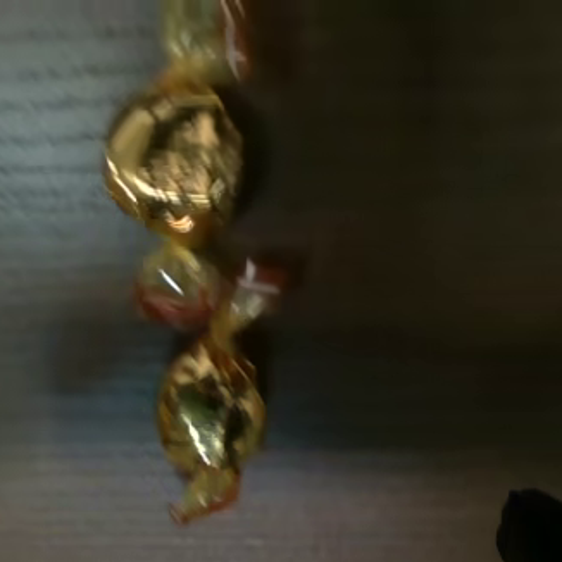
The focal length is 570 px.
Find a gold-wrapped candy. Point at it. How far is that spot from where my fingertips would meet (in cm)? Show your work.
Where the fingertips would meet: at (245, 489), depth ≈ 9.9 cm
Gold-wrapped candy: at (174, 140), depth ≈ 8.8 cm
Ahead = object depth - fingertip depth = 8.8 - 9.9 = -1.1 cm
Right of the fingertips ≈ -1.1 cm
Down from the fingertips ≈ -5.8 cm
Straight-line distance = √(ahead² + right² + down²) = √((-1.1)² + (-1.1)² + (-5.8)²) = 6.0 cm
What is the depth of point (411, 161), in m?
0.10
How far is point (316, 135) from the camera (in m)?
0.10
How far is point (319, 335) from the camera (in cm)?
11.0
